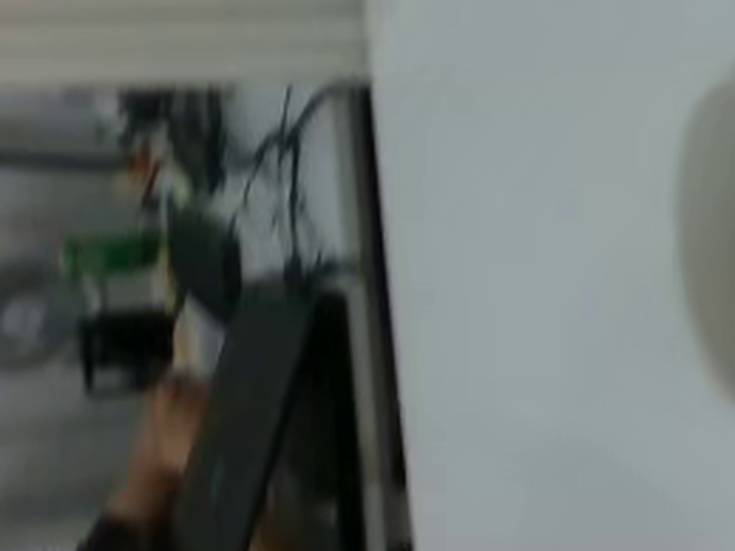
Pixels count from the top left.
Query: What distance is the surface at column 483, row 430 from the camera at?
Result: approx. 33 in
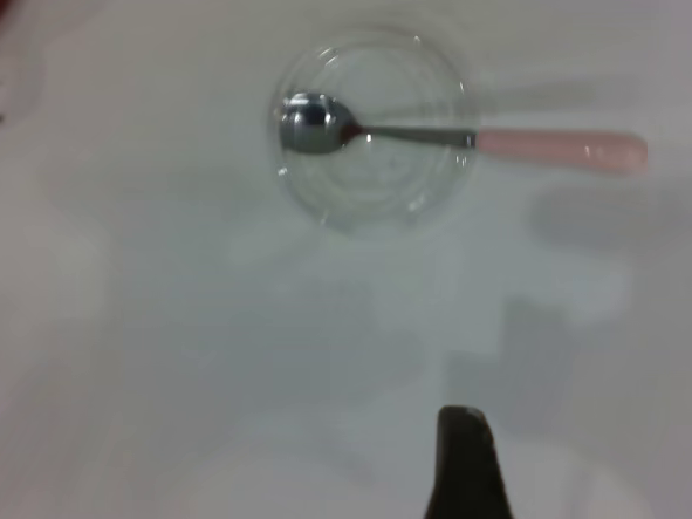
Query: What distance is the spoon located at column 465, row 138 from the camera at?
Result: approx. 12 in
